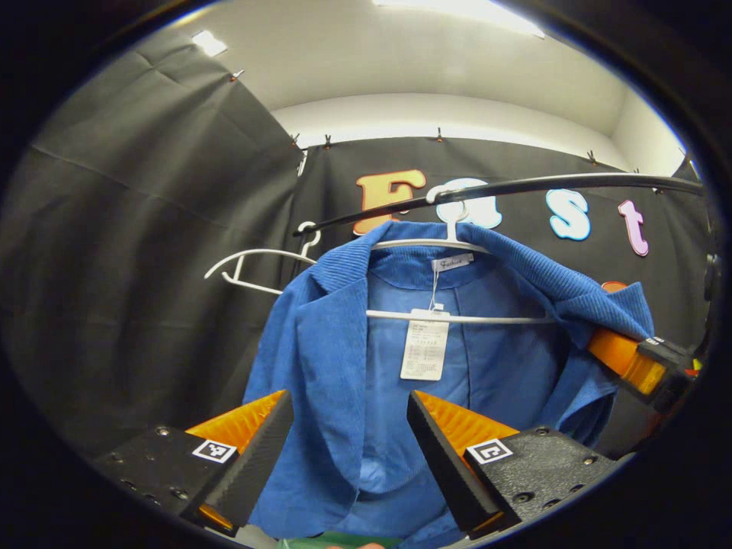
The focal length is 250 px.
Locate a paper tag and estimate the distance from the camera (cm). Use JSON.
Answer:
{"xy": [425, 349], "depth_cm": 25.7}

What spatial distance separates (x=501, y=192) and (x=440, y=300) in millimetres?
167

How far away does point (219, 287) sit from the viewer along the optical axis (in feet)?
2.312

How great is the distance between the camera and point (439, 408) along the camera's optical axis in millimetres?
119

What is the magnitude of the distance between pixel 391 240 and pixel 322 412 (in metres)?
0.227

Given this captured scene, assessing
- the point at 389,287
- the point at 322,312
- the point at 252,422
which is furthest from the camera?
the point at 389,287

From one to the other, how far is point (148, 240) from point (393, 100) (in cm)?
211.7

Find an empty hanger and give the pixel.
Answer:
[248,264]

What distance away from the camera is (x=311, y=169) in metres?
1.066

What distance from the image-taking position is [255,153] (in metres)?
0.772

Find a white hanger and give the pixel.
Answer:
(447, 243)

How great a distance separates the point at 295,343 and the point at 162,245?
0.574 meters

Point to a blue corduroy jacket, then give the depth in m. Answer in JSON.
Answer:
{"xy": [332, 358], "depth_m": 0.205}

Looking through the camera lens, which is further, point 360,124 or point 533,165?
point 360,124

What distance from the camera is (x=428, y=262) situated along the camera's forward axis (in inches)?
11.41

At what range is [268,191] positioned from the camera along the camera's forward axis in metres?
0.897

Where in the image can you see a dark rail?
(553,184)

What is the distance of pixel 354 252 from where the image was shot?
0.240m

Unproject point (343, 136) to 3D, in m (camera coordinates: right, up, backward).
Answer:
(-0.107, 0.823, -1.082)

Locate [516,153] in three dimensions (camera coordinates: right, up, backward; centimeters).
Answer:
(65.9, 59.3, -78.3)

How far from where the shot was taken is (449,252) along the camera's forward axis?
28.6cm

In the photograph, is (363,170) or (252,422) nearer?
(252,422)
